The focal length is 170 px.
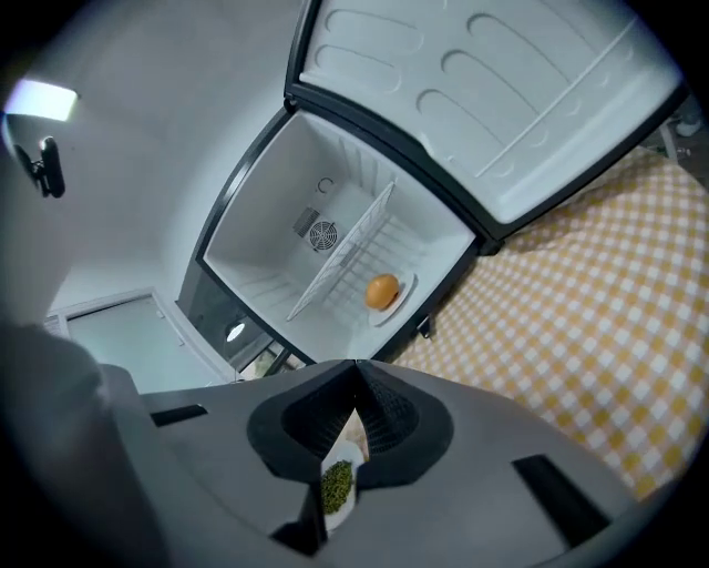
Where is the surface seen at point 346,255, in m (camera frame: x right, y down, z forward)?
(-0.029, -0.072, 0.496)

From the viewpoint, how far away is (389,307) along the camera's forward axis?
377 millimetres

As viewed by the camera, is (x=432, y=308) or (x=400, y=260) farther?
(x=400, y=260)

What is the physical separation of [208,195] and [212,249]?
1349 millimetres

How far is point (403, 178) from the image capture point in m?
0.26

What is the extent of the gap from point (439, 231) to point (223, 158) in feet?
5.60

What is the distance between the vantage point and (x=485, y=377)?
0.14 metres

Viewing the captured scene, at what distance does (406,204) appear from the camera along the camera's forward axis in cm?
34.3

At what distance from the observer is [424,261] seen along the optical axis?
15.44 inches

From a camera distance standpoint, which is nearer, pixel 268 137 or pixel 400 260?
pixel 268 137

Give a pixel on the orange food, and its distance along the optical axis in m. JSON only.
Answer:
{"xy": [382, 292], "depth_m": 0.362}

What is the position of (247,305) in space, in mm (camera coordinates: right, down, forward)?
(-224, 53, 311)

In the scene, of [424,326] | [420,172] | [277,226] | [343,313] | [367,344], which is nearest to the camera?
[420,172]

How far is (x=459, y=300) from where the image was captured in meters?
0.27

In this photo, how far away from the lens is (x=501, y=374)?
0.425 feet

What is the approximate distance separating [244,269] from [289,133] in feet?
1.09

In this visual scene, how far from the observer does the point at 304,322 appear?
1.268 feet

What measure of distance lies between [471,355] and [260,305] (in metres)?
0.38
